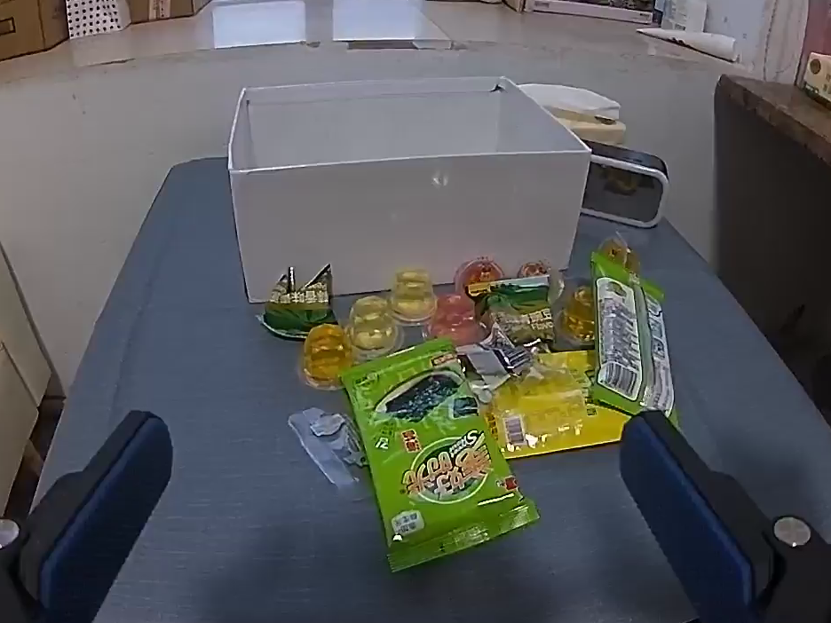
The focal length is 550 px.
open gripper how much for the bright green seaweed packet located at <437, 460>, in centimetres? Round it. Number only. 7
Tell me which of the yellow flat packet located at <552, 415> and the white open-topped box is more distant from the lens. white open-topped box
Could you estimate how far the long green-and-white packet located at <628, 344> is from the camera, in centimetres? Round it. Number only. 35
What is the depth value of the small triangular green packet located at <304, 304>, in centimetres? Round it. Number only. 40
